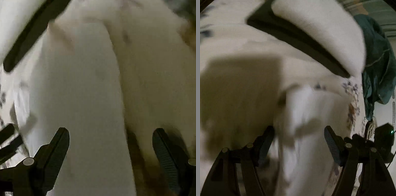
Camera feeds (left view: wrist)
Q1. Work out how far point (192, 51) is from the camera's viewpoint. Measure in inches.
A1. Approximately 3.9 inches.

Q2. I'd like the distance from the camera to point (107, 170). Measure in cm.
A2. Roughly 14.8 centimeters.

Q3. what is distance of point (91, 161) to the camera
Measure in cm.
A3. The camera is 16.1 centimeters from point (91, 161).

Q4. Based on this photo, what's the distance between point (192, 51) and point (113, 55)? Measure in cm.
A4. About 7.2 centimeters.

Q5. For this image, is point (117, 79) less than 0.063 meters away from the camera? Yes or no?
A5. No.

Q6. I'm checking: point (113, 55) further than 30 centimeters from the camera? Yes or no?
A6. No.

